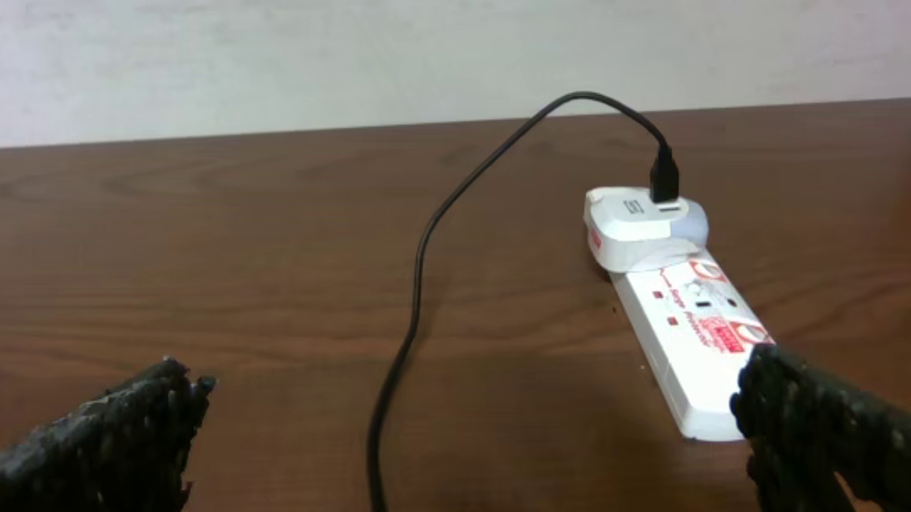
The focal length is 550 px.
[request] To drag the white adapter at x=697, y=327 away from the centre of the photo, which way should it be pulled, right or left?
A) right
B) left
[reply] A
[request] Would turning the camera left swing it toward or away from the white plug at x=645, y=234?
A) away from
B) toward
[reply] A
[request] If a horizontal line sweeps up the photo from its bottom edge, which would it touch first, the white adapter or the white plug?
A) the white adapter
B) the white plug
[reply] A
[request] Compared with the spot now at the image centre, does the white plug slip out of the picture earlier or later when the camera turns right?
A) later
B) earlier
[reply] A
